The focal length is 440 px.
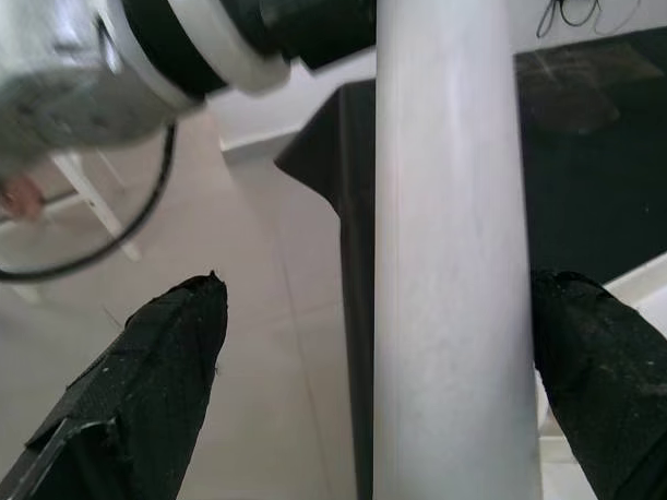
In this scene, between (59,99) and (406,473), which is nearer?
(406,473)

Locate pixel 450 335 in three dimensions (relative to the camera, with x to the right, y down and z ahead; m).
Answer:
(0.021, 0.015, 0.078)

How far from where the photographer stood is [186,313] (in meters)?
0.084

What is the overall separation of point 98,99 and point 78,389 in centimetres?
9.8

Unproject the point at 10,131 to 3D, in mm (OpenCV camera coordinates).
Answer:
(-104, -38, 141)

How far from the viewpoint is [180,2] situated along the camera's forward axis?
10.5 centimetres

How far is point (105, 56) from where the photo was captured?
0.392 feet

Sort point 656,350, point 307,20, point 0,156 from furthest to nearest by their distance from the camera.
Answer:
point 0,156 → point 307,20 → point 656,350

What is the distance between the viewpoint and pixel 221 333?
10.1 cm

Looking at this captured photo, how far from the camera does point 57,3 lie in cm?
11.6

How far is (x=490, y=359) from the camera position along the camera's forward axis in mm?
77

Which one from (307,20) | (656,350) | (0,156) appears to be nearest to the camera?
(656,350)

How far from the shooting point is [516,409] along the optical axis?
0.079 metres

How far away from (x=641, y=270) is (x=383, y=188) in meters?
0.206

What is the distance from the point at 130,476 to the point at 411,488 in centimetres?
4.5

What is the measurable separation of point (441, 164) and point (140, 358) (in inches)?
2.47

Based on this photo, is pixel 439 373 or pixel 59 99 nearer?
pixel 439 373

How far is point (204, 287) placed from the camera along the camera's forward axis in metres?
0.095

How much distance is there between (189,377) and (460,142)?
2.64 inches

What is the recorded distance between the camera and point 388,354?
0.084 metres

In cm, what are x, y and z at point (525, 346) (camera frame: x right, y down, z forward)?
(3.6, 1.8, 8.2)

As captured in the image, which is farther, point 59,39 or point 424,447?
point 59,39

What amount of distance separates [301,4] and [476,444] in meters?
0.094
